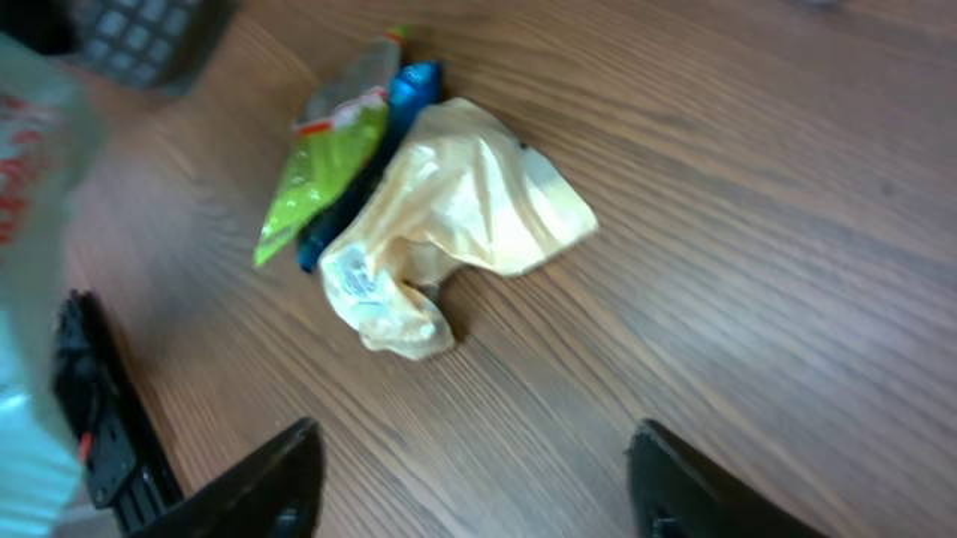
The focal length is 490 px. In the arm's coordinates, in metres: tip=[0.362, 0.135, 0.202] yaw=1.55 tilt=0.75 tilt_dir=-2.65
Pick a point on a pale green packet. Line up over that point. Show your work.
Pale green packet: pixel (340, 126)
Going straight down, the gripper lands at: (627, 394)
Error right in the image ≈ -0.180 m
Error up in the image ≈ 0.184 m
Image right, in the arm's axes = (cos(yaw), sin(yaw)) = (cos(1.55), sin(1.55)) = (0.021, 1.000)
Image up, in the arm's axes = (-sin(yaw), cos(yaw)) = (-1.000, 0.021)
Move = error right × image right + error up × image up = -0.180 × (0.021, 1.000) + 0.184 × (-1.000, 0.021) = (-0.188, -0.176) m
Target = tip + move = (0.362, 0.135) + (-0.188, -0.176) = (0.174, -0.041) m
Distance to move = √((-0.188)² + (-0.176)²) = 0.258 m
Lined up before the move (within 0.02 m)? 0.258 ≥ 0.02, so no
